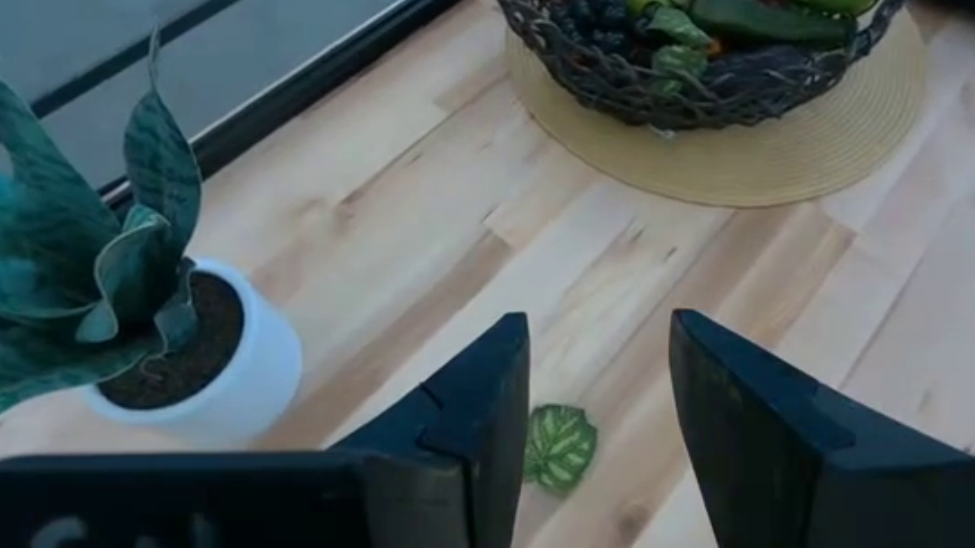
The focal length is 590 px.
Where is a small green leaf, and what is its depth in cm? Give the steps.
Pixel: (554, 446)
Edge pixels: (555, 494), (565, 404)
Size in pixels = √((565 - 555)² + (494 - 404)²) = 91 px
True size ≈ 5.1 cm
Distance from the camera = focal length × true size / size in pixels = 590 × 5.1 / 91 = 33.1 cm
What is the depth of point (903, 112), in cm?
48.4
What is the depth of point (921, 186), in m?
0.449
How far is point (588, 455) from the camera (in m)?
0.340
